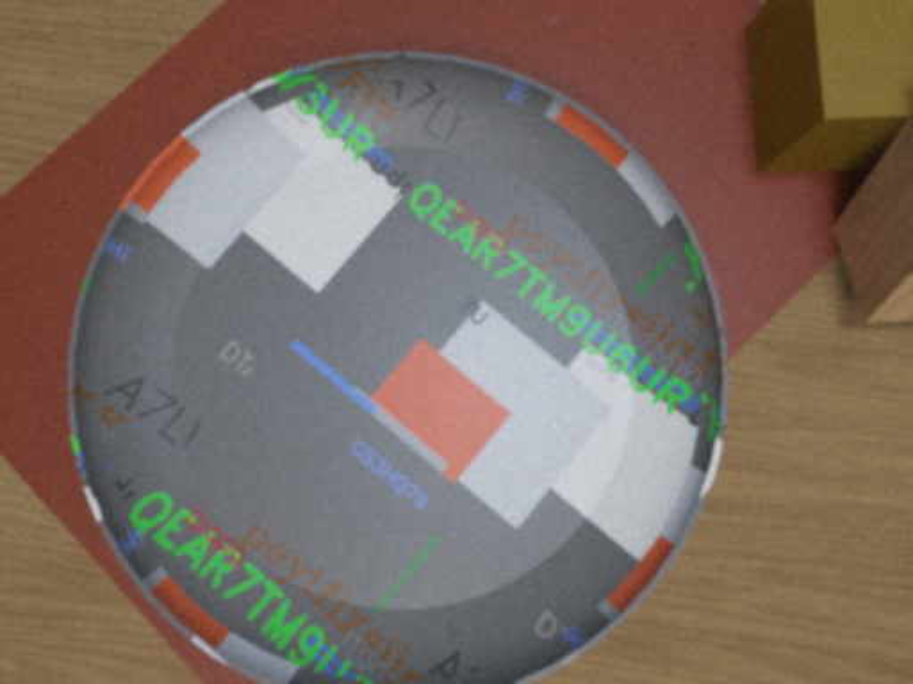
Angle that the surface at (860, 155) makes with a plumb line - 0 degrees
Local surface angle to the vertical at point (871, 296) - 0 degrees
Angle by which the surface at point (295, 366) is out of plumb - 90 degrees
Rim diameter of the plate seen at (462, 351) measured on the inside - 21.2 centimetres
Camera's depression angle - 84 degrees
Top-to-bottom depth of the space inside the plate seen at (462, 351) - 2.1 centimetres
